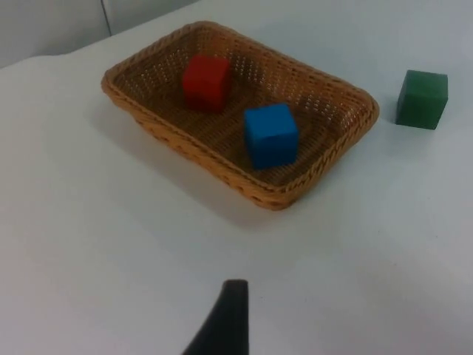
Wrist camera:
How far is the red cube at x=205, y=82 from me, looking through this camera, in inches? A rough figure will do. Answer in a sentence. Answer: The red cube at x=205, y=82 is at a depth of 22 in.
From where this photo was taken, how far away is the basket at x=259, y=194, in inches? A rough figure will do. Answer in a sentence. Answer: The basket at x=259, y=194 is at a depth of 17 in.
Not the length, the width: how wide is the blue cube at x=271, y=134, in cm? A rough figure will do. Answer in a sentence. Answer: A gripper closing on the blue cube at x=271, y=134 needs an opening of about 6 cm.
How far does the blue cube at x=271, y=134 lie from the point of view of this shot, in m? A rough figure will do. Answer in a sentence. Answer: The estimated depth of the blue cube at x=271, y=134 from the camera is 0.49 m.
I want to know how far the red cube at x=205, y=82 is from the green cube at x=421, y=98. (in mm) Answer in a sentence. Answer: The estimated distance from the green cube at x=421, y=98 to the red cube at x=205, y=82 is 259 mm.
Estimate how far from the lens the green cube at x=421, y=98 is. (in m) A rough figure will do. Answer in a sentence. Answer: The green cube at x=421, y=98 has a depth from the camera of 0.54 m.
